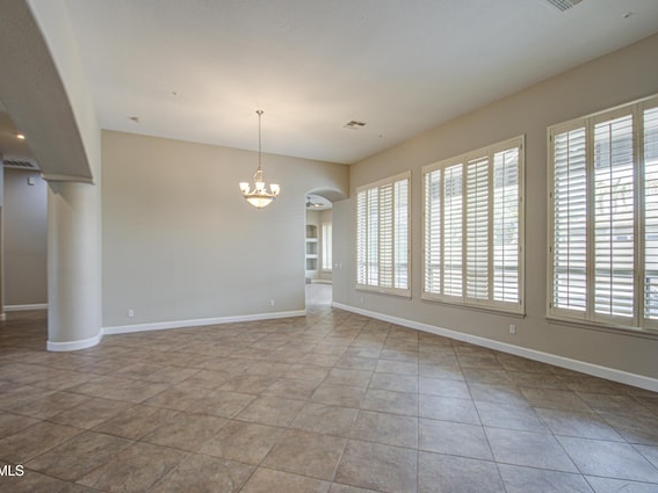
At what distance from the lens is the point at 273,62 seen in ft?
12.3

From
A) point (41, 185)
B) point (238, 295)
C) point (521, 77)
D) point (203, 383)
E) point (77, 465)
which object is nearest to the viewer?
point (77, 465)

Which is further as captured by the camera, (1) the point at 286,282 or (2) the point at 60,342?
(1) the point at 286,282

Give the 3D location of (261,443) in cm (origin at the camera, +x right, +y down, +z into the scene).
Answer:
(-51, 149, 247)

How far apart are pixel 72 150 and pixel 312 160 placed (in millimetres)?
4738

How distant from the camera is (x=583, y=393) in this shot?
3439 mm

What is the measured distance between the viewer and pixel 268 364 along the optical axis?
13.8 feet

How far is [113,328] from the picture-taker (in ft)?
18.3

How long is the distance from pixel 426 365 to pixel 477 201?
2.61 meters

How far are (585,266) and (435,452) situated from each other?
9.66 feet

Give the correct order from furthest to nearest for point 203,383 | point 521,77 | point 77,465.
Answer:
point 521,77 > point 203,383 > point 77,465

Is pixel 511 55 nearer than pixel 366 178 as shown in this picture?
Yes

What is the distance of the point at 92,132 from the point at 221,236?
273cm

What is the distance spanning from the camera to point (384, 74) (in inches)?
161

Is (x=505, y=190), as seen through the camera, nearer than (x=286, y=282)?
Yes

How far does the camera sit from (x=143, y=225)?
5862 millimetres

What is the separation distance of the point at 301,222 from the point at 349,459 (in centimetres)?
558

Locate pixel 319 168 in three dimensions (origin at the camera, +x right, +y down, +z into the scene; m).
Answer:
(-0.24, -1.83, 7.78)

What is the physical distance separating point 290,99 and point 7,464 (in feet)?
15.3

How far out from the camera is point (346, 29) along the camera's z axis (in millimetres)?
3241

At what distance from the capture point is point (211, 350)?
475 cm

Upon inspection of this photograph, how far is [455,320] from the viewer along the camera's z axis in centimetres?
551

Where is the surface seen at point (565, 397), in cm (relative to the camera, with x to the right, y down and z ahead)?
(232, 148, 337)
